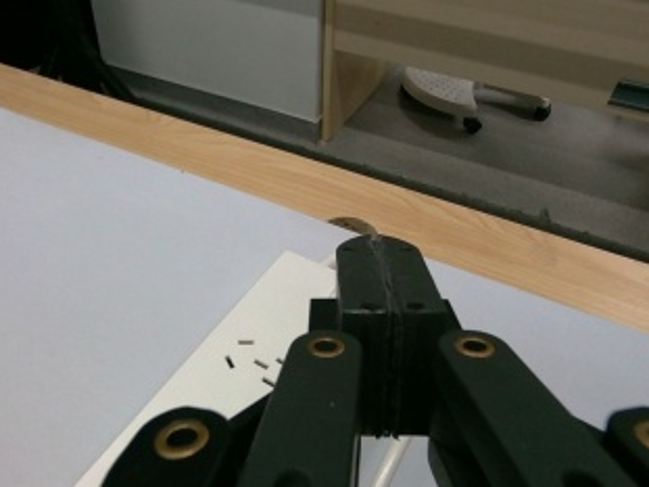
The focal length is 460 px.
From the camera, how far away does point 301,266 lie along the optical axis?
27.7 centimetres

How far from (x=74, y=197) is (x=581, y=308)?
390 mm

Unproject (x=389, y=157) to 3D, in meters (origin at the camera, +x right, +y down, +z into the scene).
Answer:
(0.228, -0.300, 1.589)

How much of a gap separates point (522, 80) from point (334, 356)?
1353 mm

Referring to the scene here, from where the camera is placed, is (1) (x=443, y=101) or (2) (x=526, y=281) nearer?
(2) (x=526, y=281)

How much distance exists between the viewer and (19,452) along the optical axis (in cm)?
21.6

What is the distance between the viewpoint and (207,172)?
424 mm

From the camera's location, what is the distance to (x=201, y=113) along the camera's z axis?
1662 mm

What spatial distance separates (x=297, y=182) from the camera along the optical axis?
1.369 ft

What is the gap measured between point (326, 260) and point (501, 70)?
1142mm

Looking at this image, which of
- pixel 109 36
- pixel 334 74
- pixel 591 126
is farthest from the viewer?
pixel 591 126

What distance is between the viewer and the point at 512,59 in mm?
1198

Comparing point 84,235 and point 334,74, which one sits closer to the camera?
point 84,235

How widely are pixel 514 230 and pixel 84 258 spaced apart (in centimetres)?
33.2

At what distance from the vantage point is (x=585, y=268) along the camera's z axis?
1.152 ft

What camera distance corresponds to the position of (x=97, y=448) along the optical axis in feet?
0.717

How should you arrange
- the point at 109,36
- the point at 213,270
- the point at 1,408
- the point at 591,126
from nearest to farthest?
the point at 1,408
the point at 213,270
the point at 109,36
the point at 591,126

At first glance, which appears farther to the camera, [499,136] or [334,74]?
[499,136]

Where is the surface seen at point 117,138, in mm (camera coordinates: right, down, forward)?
(-206, -105, 458)

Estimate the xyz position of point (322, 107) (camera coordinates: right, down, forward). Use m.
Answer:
(-0.006, -0.455, 1.521)

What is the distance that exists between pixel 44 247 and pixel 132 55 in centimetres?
160.0

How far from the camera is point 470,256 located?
0.356m

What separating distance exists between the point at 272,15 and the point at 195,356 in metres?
1.356
